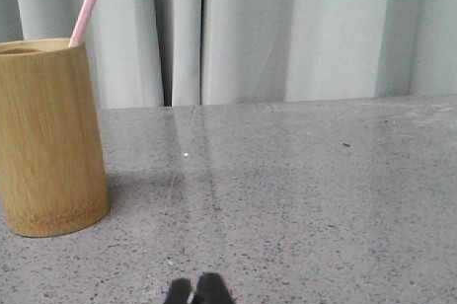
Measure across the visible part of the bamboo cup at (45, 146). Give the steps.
True span ≈ 14.9 cm
Opposite edges: (21, 40), (65, 232)
Span in pixels = √((65 − 21)² + (232 − 40)²) = 197 px
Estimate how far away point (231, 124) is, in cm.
57.8
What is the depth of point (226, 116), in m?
0.610
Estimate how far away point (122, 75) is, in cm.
67.7
